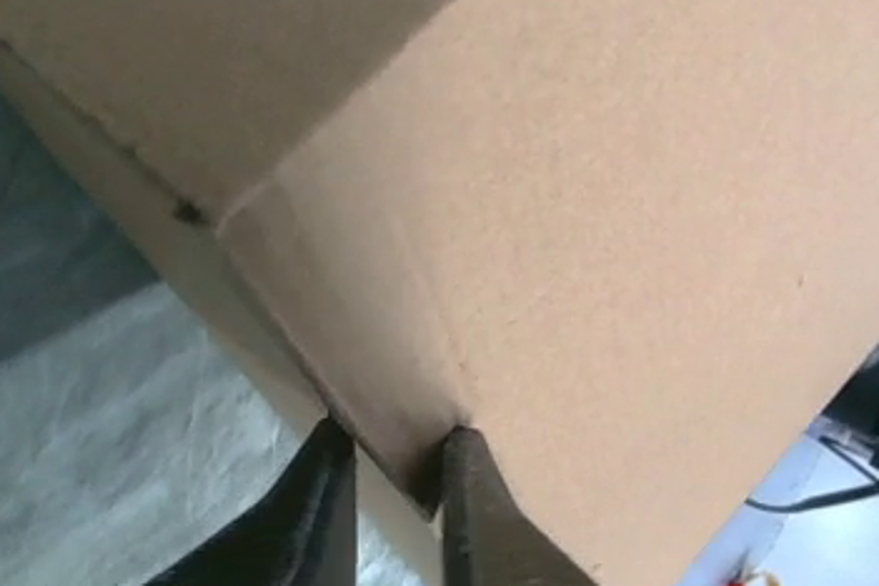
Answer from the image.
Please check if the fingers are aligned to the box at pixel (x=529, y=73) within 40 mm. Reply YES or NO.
NO
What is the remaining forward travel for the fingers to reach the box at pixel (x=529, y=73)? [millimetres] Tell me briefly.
Still 10 mm.
